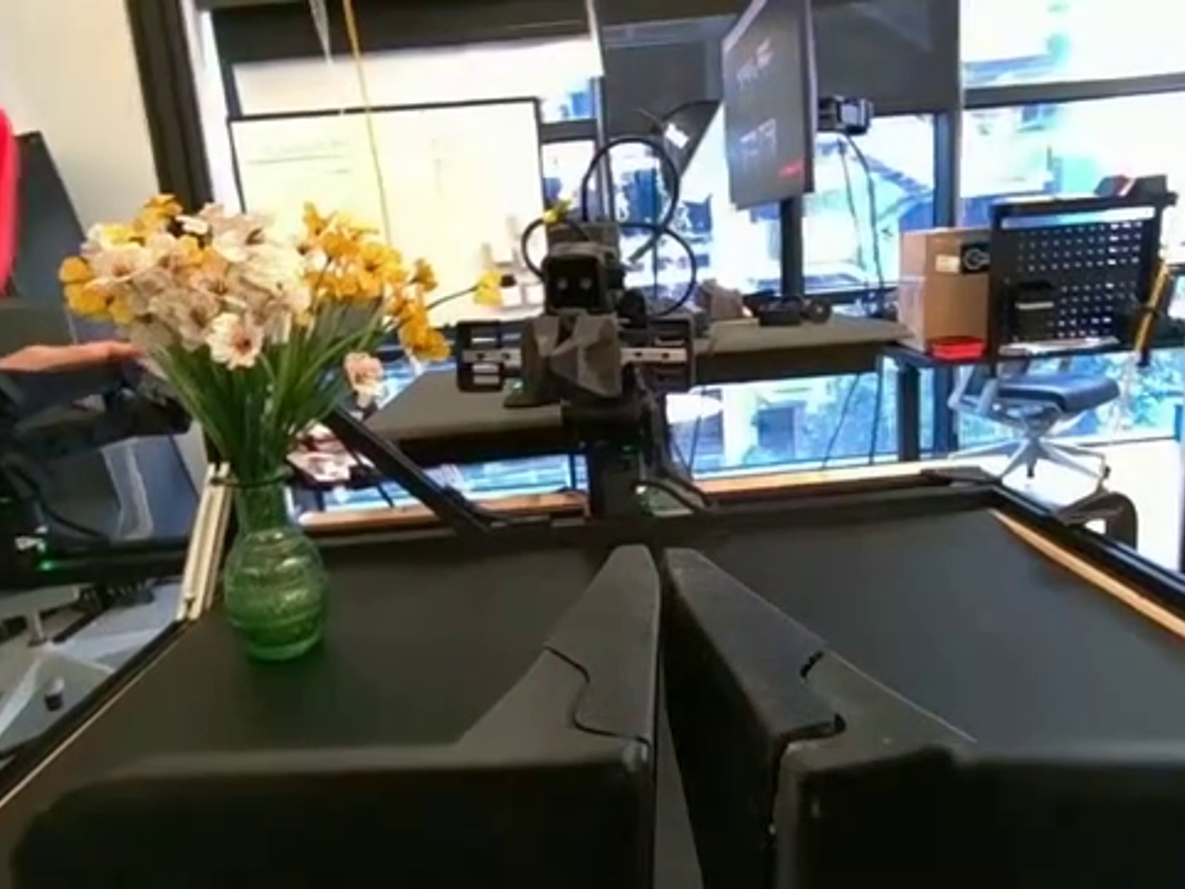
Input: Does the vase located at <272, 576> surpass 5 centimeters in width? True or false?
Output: true
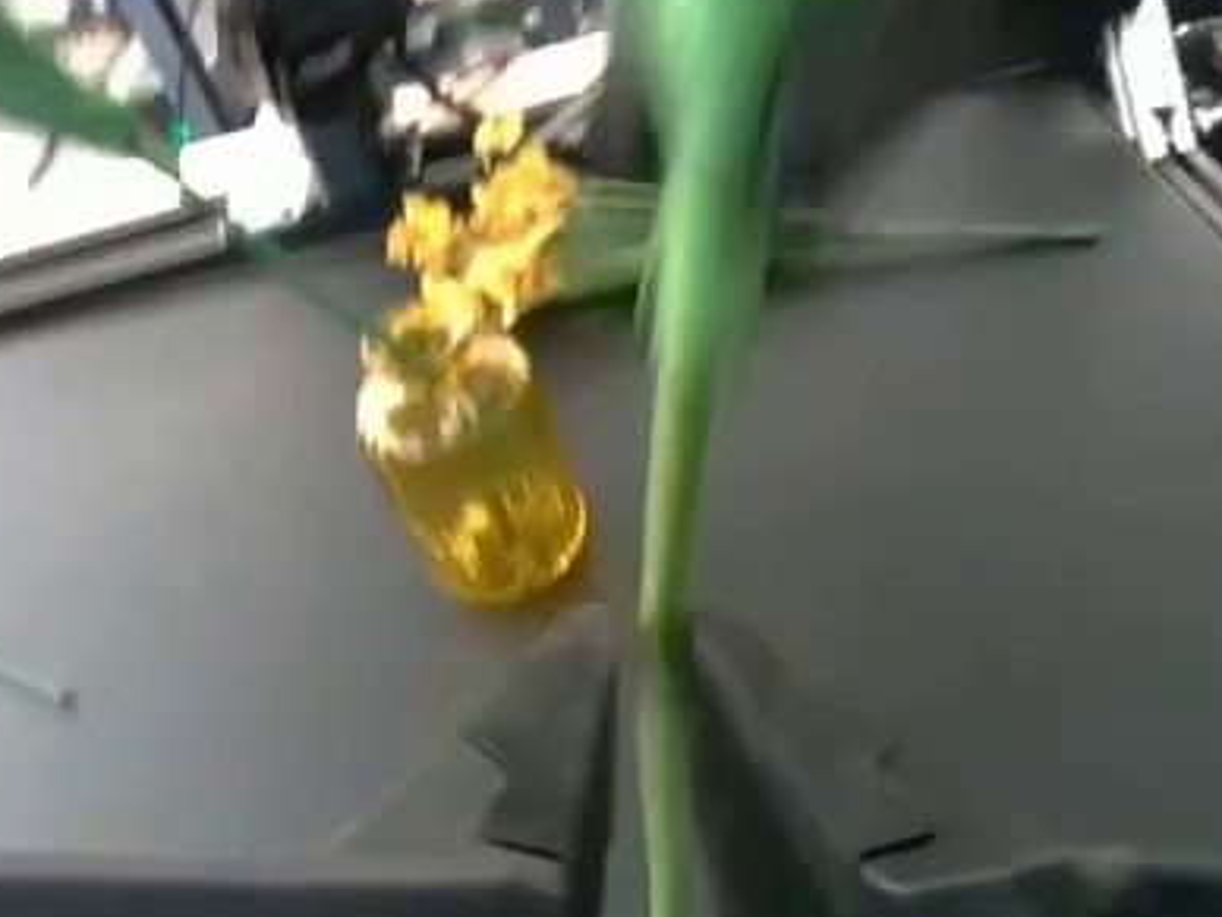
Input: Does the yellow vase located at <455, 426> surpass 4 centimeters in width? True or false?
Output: true
